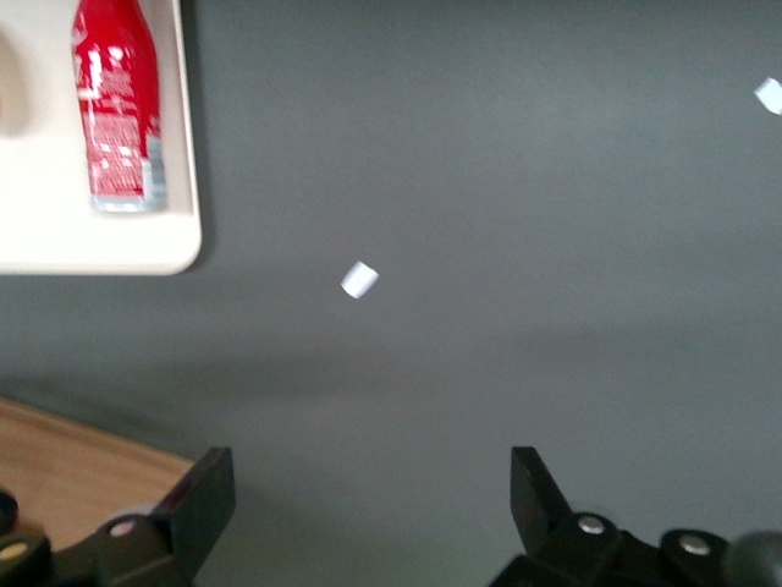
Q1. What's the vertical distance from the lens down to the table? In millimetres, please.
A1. 399

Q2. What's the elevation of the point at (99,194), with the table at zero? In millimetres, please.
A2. 49

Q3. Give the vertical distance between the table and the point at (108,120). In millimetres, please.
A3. 48

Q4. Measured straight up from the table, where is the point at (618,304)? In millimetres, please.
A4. 0

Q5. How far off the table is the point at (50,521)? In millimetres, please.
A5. 106

